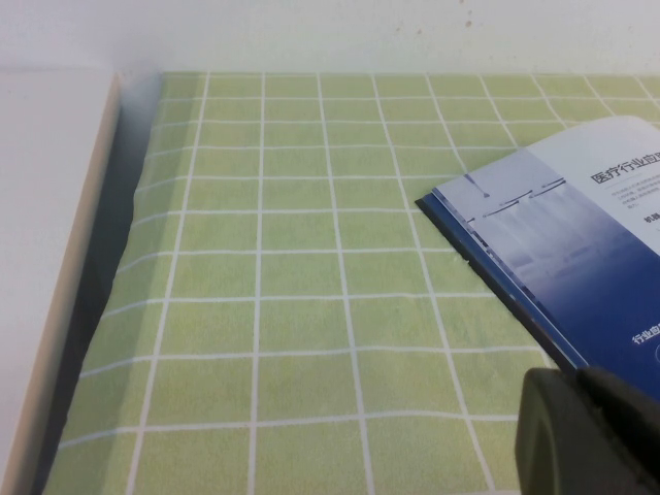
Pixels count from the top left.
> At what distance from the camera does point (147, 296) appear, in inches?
14.1 in or so.
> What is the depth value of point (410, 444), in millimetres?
Somewhere near 290 mm.
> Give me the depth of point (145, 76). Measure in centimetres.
The camera is 59.3 cm from point (145, 76).
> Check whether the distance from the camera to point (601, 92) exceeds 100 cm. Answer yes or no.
no
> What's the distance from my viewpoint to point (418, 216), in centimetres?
The depth is 43.2 cm.
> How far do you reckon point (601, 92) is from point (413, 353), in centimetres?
Estimated: 40.6 cm.
